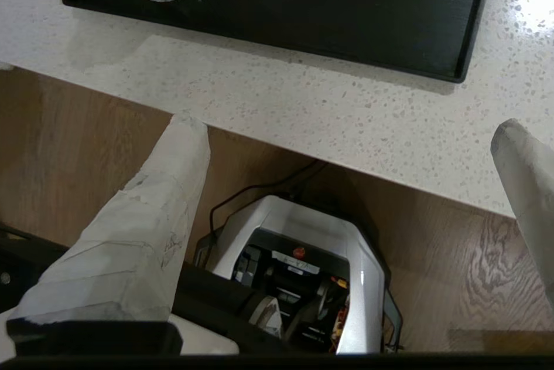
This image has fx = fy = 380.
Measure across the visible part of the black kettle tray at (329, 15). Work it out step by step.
Real span ≈ 30.0 cm
Opposite edges: (116, 15), (479, 15)
Apparent span = 479 − 116 = 363 px
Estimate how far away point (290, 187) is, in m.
1.21
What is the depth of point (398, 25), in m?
0.28
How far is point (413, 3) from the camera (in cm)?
27.8
